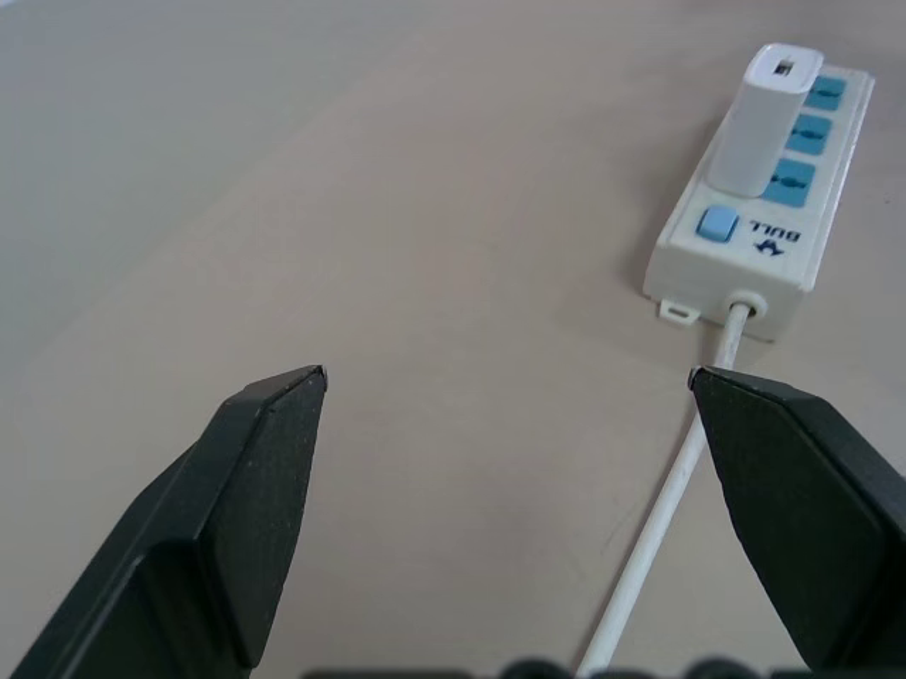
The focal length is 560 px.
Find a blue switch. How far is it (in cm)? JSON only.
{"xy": [718, 219], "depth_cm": 22.5}
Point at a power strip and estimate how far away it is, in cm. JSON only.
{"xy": [728, 248], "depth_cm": 22.1}
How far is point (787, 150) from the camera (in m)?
0.252
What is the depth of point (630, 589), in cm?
17.4
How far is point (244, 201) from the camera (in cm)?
29.9
